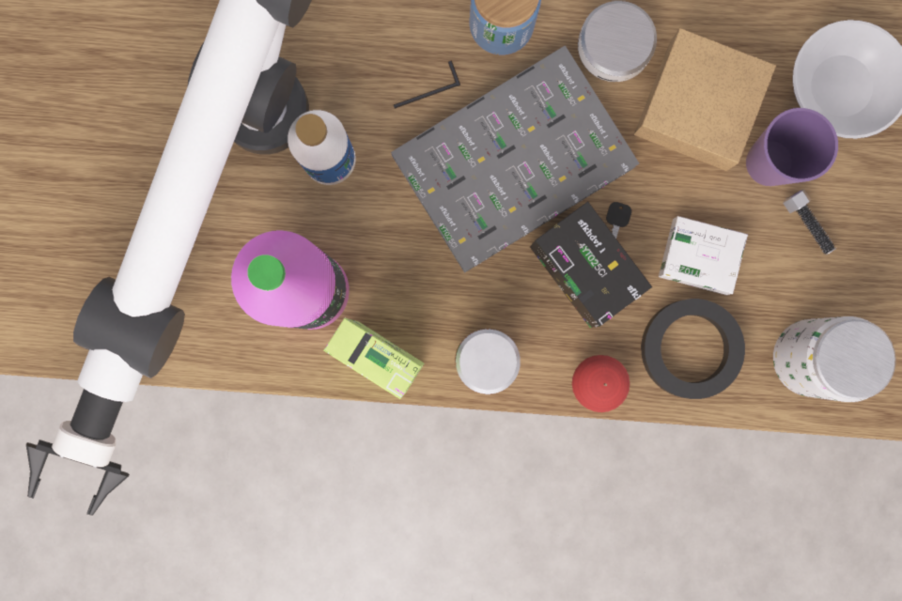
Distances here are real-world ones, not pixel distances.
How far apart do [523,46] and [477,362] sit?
380 mm

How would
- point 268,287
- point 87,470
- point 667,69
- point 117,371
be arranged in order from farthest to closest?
point 87,470 > point 667,69 > point 117,371 > point 268,287

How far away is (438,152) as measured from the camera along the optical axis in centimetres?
122.2

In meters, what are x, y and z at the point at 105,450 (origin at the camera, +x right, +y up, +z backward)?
(-0.353, -0.153, -1.121)

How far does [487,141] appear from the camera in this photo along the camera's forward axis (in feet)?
4.012

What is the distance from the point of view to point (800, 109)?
113.9cm

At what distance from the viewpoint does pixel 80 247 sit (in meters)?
1.241

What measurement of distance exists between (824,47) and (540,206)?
0.372 metres

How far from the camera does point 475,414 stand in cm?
214.0

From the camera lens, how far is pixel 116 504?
6.988 feet

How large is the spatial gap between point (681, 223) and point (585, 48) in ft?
0.730

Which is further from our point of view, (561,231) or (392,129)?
(392,129)

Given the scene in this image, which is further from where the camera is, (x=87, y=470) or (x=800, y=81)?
(x=87, y=470)

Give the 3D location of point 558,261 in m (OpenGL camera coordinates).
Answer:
(0.114, 0.041, -1.162)

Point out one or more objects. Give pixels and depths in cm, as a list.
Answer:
- jar (834,359): 109.9 cm
- key (618,216): 124.2 cm

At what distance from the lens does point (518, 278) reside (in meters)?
1.242

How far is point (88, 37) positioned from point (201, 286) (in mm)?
315

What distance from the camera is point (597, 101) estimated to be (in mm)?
1225
